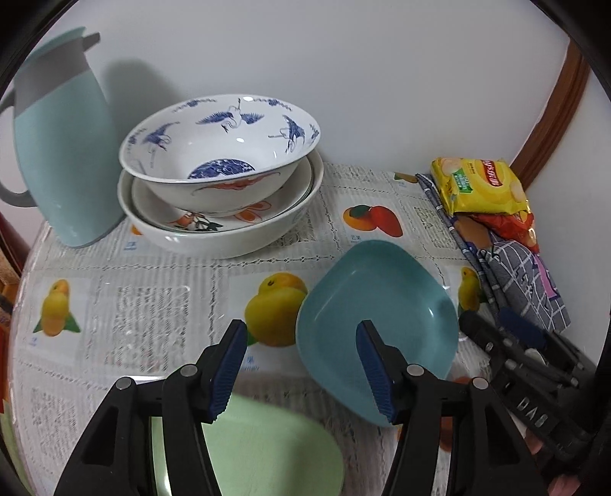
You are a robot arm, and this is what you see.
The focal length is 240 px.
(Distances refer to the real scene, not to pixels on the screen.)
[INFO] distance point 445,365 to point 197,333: 21.3 cm
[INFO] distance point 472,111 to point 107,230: 58.5 cm
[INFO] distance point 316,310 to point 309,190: 9.8 cm
